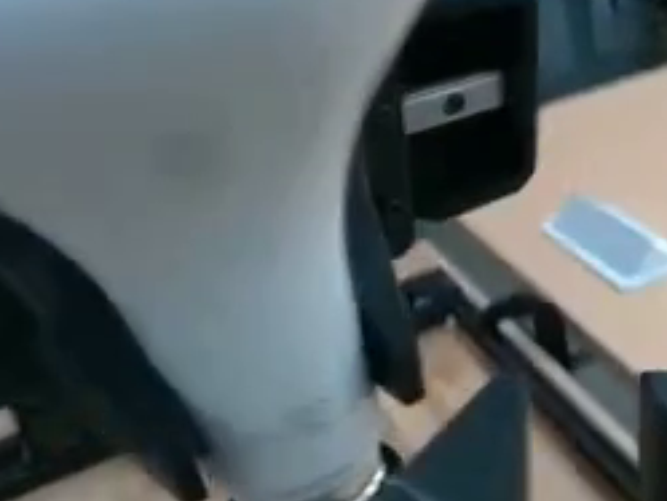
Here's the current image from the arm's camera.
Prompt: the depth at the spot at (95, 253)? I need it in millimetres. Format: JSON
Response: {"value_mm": 125}

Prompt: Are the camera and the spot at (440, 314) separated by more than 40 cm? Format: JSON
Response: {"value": true}

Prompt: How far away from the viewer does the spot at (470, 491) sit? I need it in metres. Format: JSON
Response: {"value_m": 0.073}

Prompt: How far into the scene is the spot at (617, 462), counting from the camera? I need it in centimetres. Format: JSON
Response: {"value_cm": 60.7}

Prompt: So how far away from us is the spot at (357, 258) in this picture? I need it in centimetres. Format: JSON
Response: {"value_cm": 14.4}

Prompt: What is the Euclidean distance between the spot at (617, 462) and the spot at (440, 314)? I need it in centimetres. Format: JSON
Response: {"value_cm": 28.1}

